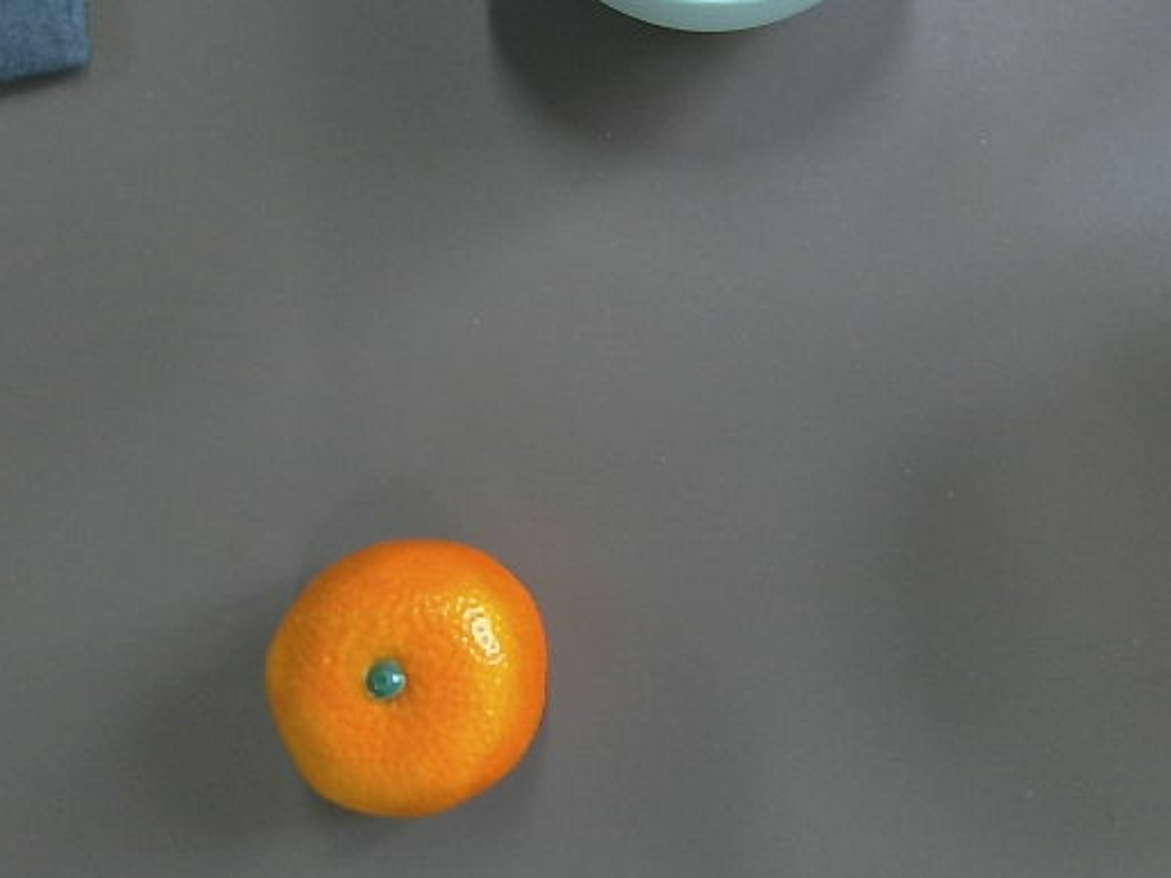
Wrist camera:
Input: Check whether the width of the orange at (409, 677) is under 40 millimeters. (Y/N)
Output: N
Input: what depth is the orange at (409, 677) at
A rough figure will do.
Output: Around 26 centimeters.
